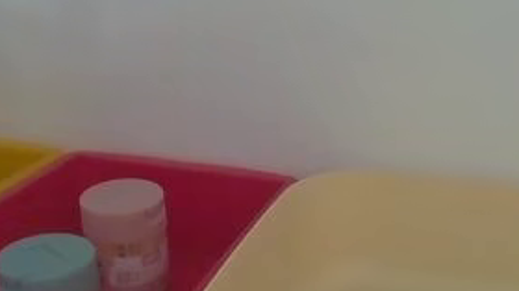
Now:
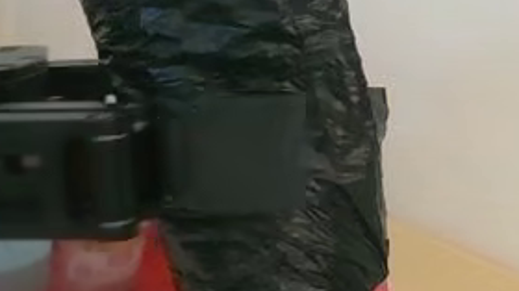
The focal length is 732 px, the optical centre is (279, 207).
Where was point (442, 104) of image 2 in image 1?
[384, 58]
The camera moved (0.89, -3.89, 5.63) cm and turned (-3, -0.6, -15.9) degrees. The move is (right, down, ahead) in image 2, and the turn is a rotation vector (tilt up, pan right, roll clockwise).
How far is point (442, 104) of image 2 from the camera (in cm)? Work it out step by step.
Match in image 1: (384, 58)
Lens distortion: small
Without the rotation = (384, 58) rotated by (3, 0.6, 15.9) degrees = (436, 54)
Parallax in y = 54 - 104 = -50 px
Pixels from centre = 54 - 207 = -153 px
Depth = (focal length * move down - pixels from centre * move ahead) / parallax = (732 * (-3.89) - (-153) * 5.63) / (-50) = (-2847.48 - (-861.39)) / (-50) = -1986.09 / (-50) = 39.7 cm
